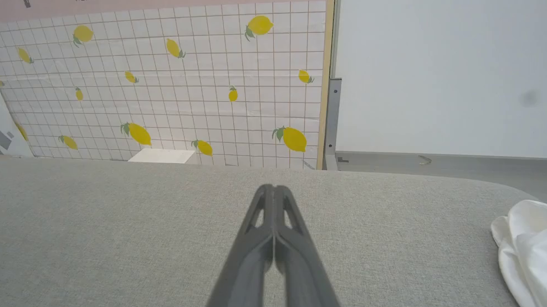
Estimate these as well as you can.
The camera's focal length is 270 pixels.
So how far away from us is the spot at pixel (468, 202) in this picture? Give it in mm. Around 366 millimeters.
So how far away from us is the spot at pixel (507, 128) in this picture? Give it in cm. Around 100.7 centimeters.
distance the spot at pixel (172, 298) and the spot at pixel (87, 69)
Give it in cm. Around 100.2 centimeters.
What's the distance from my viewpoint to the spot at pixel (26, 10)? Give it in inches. Around 34.3 inches.
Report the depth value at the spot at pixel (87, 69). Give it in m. Around 0.944 meters.
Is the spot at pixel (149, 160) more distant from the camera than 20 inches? Yes.
